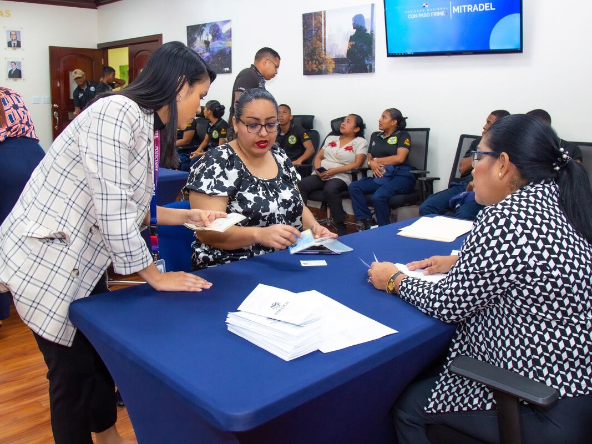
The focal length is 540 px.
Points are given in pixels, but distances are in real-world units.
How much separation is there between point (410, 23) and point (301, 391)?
447cm

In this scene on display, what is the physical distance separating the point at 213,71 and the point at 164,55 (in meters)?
0.20

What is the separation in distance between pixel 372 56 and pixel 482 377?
15.2 feet

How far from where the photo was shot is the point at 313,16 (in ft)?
18.9

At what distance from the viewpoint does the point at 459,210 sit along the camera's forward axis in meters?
3.93

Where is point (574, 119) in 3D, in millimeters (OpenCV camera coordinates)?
(2103, -777, 4005)

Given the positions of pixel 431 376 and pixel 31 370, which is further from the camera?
pixel 31 370

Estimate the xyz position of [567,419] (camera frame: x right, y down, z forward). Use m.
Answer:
(0.61, 0.44, 1.19)

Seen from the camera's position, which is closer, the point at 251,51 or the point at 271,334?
the point at 271,334

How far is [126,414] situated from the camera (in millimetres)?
2289

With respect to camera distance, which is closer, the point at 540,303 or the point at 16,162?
the point at 540,303

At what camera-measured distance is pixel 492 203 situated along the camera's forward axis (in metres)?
1.48

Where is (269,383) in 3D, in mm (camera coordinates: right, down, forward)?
(-51, 314, 1041)

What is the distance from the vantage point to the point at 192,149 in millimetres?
7053

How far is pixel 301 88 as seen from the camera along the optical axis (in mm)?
6113

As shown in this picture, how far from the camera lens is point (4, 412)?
2.25 m

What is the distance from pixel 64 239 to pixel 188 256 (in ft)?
2.83

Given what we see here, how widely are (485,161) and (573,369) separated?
1.85 feet

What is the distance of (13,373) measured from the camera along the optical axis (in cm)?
259

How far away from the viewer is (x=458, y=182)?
4318 mm

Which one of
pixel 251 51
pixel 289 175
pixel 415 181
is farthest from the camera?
pixel 251 51

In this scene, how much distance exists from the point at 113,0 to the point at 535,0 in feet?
24.0

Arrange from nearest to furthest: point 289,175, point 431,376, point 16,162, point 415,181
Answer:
point 431,376
point 289,175
point 16,162
point 415,181
